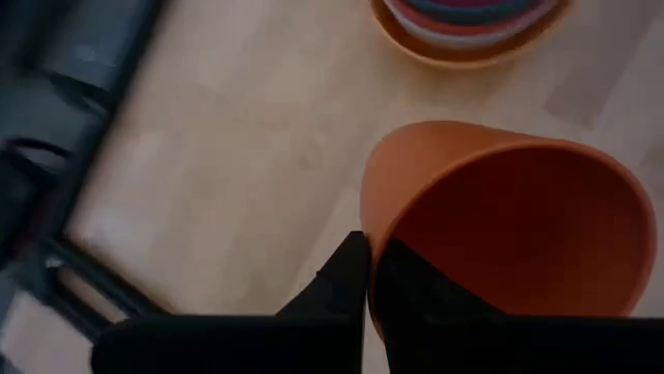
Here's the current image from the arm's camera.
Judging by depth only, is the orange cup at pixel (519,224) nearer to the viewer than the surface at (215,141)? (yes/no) yes
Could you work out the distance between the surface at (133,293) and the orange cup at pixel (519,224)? 40.9 cm
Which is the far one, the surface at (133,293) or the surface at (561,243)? the surface at (133,293)
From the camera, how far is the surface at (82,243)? 40.5 cm
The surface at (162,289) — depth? 38.2 cm
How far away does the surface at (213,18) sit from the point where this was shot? 37.5 cm
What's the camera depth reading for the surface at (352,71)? 34.3 cm
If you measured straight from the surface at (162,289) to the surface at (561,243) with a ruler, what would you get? 39.4 cm
